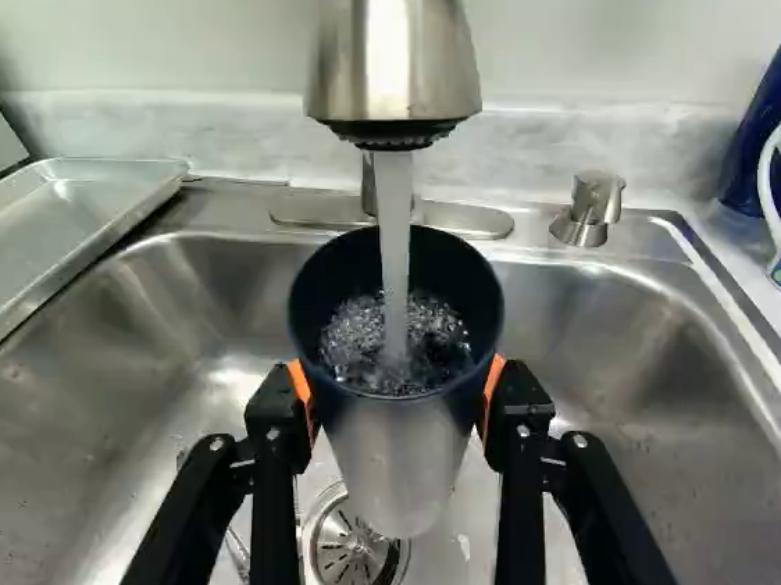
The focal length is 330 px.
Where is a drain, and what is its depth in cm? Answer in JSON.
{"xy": [350, 553], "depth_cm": 32.9}
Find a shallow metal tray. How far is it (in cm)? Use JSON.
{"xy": [56, 227], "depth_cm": 35.8}
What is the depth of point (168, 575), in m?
0.081
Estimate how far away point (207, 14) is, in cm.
34.4
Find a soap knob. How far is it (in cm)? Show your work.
Location: (588, 207)
Edges: (571, 200), (616, 222)
Span in pixels = √((616 − 571)² + (222 − 200)²) = 50 px
Physical span ≈ 4.5 cm
Depth = focal length × physical span / span in pixels = 330 × 4.5 / 50 = 29.7 cm
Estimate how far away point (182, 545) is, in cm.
8.8
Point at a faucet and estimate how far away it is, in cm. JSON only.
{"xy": [396, 46], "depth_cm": 8.1}
